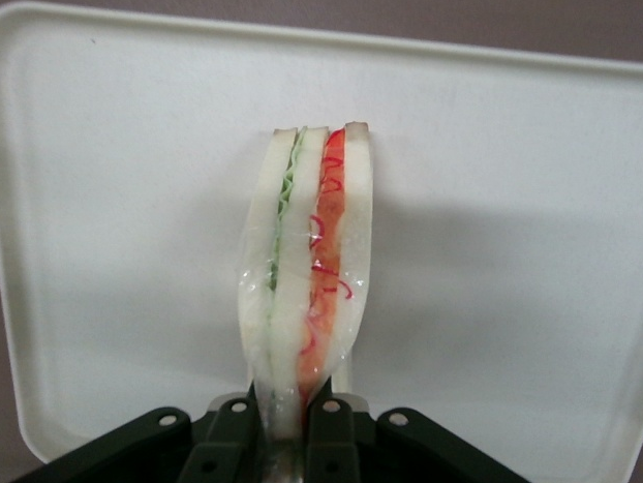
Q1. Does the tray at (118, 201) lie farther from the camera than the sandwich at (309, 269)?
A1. Yes

